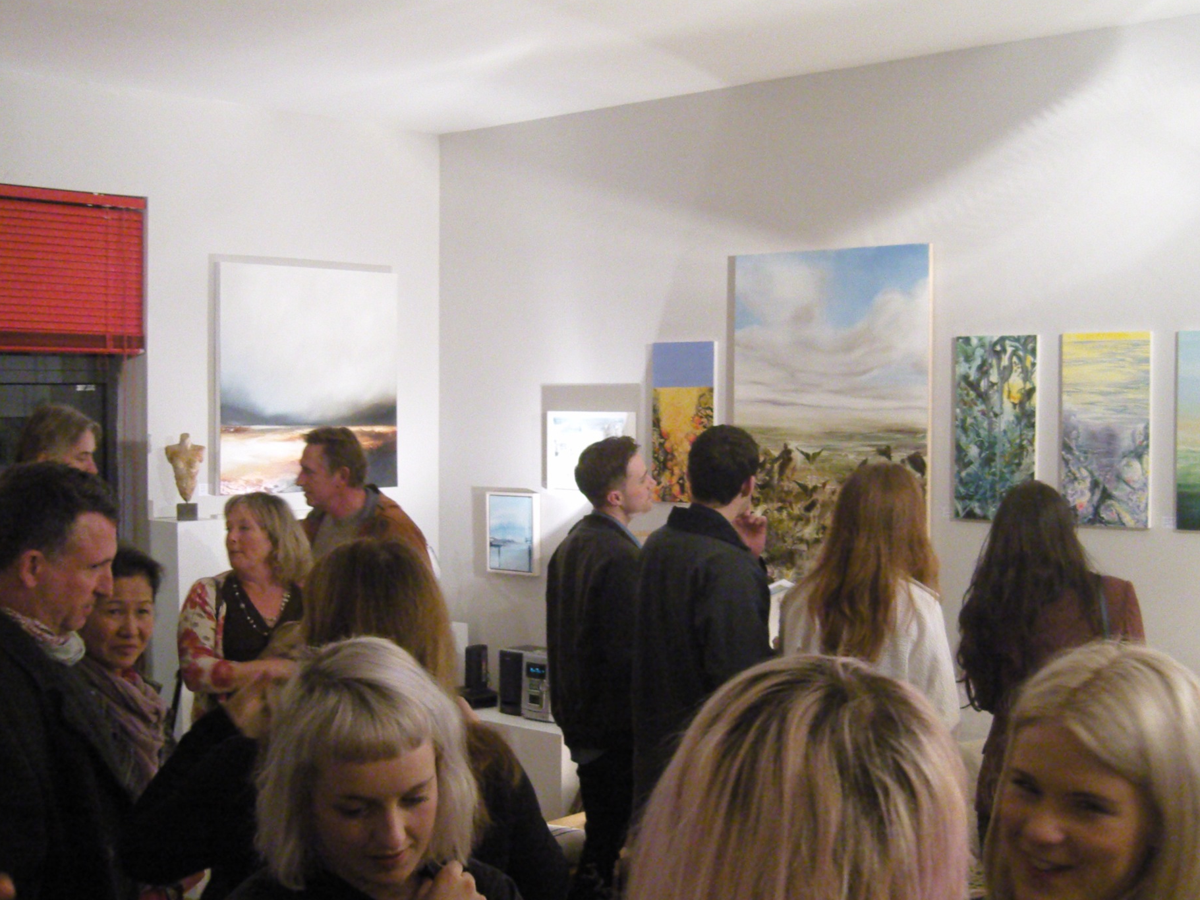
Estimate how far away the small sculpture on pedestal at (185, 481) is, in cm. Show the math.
Edges: (181, 433), (196, 519)
True size ~ 31.4 cm
Size in pixels = sqrt((196 - 181)**2 + (519 - 433)**2) = 87 px
Focal length ~ 1620 px
Distance from the camera = focal length * true size / size in pixels = 1620 * 31.4 / 87 = 584.7 cm
